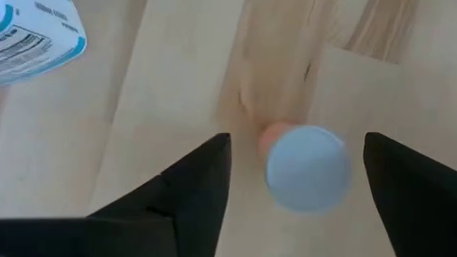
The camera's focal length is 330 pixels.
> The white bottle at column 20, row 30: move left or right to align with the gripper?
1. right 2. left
1.
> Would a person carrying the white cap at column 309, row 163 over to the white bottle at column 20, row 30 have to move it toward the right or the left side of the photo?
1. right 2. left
2.
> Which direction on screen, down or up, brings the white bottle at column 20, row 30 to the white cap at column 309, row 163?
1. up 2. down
2.
